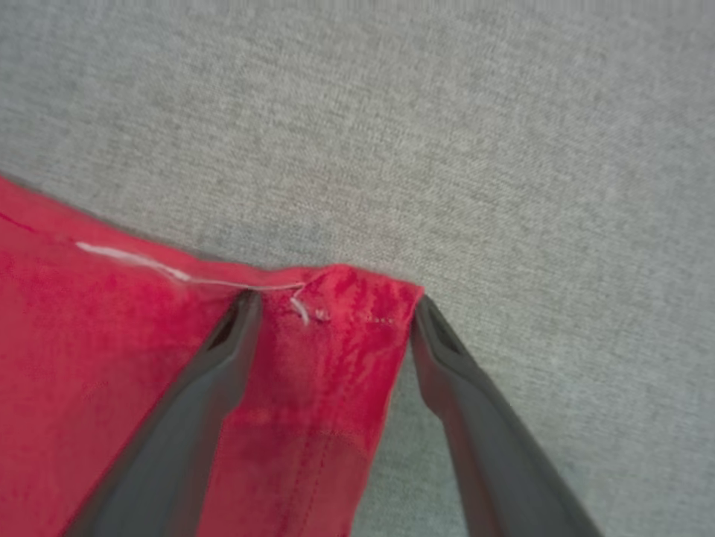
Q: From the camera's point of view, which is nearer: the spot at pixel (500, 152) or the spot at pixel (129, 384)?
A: The spot at pixel (129, 384)
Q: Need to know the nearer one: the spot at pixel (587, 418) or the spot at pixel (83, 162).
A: The spot at pixel (83, 162)
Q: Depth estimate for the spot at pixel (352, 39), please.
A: 10.1 centimeters
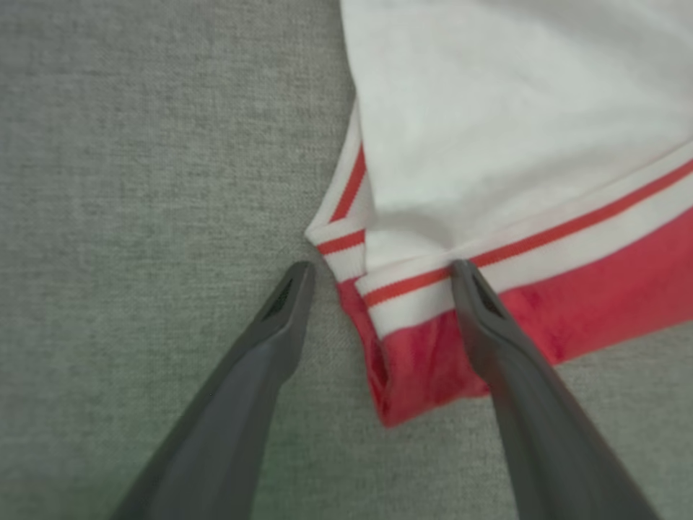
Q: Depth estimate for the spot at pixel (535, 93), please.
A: 9.5 centimeters
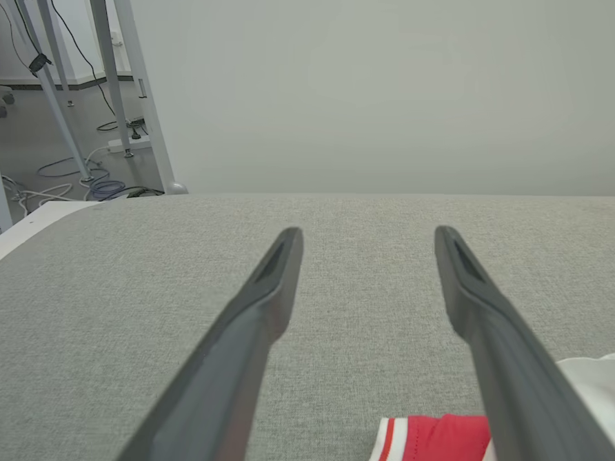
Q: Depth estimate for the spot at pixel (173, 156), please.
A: 74.1 centimeters
